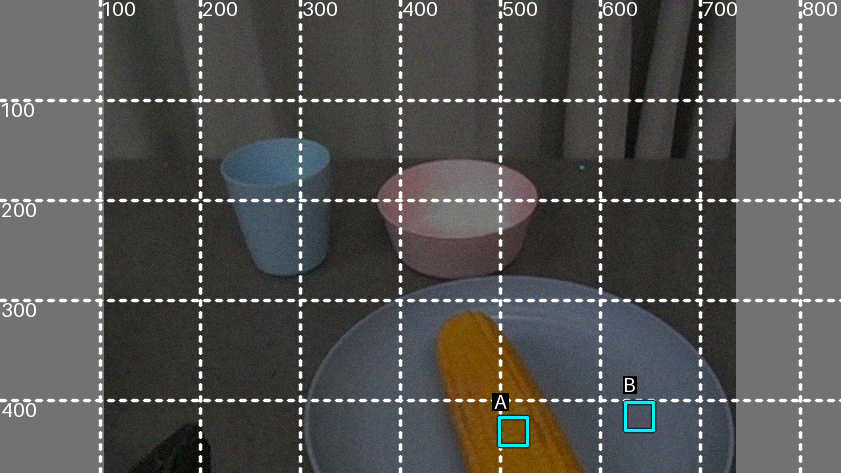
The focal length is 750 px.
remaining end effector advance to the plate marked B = 0.25 m
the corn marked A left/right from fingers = Right: 0.02 m
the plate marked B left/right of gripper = Right
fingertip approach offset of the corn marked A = 0.20 m
